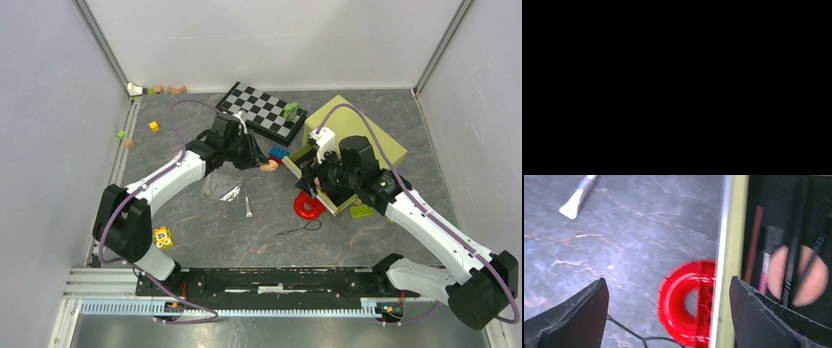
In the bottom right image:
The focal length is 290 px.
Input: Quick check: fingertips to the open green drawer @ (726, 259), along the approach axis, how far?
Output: 8 centimetres.
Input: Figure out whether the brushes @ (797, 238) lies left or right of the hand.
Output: Right.
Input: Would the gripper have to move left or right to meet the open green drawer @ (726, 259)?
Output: Right.
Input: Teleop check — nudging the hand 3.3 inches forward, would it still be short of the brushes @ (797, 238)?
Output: Yes.
